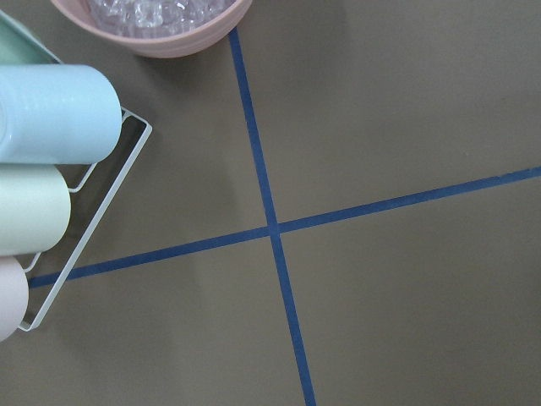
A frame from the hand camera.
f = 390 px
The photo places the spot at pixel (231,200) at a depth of 39.1 centimetres.
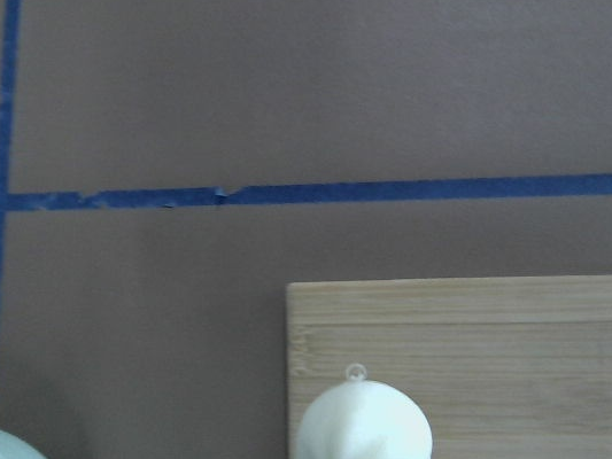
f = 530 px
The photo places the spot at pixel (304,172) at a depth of 27.4 centimetres.
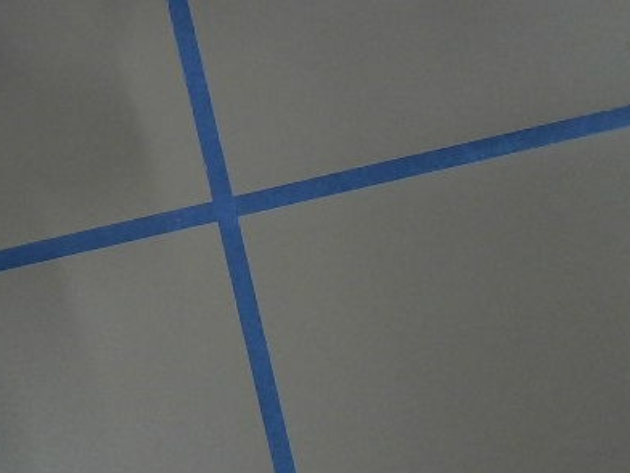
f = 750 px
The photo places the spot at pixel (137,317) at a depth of 35.6 centimetres.
